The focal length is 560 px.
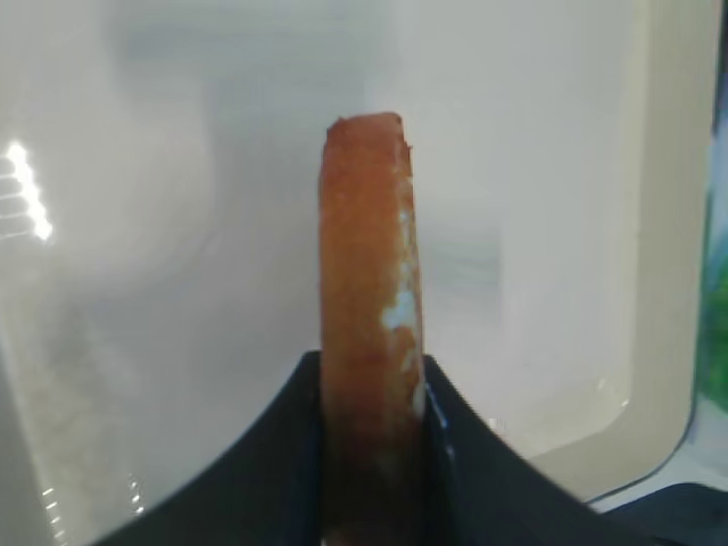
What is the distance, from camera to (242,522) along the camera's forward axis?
62 mm

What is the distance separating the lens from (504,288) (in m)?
0.216

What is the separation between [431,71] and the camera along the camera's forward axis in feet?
0.602

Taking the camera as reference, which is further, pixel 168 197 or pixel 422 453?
pixel 168 197

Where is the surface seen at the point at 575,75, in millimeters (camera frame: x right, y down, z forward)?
(76, -62, 203)

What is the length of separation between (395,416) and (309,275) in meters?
0.108

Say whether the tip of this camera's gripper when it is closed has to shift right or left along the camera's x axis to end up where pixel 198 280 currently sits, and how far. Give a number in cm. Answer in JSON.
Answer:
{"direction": "left", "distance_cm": 5.4}

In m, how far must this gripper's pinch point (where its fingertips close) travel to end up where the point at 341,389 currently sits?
0.037

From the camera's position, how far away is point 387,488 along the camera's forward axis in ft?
0.269

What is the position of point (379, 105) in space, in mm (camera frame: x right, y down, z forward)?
(5, -46, 181)

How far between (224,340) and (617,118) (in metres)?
0.166

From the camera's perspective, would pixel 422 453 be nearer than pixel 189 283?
Yes

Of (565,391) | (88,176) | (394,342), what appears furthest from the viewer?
(565,391)

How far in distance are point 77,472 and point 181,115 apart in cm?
11.7

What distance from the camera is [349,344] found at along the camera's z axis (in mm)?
85

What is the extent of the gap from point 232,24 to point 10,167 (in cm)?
7.3

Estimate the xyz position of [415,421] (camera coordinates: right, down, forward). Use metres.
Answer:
(0.008, 0.027, 0.086)

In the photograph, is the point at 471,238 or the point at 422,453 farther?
the point at 471,238

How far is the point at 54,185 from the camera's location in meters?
0.159

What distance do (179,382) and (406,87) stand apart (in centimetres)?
12.2

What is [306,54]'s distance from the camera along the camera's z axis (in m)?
0.170

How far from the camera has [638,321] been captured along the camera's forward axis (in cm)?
24.3

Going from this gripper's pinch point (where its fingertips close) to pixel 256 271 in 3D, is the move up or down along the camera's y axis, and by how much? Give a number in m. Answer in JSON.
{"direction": "up", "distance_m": 0.020}

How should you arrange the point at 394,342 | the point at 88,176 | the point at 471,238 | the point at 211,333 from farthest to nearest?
the point at 471,238, the point at 211,333, the point at 88,176, the point at 394,342

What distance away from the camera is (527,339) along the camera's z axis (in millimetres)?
226

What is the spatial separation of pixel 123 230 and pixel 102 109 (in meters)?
0.035

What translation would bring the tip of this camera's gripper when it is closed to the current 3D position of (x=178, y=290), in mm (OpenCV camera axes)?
(-60, -14, 55)
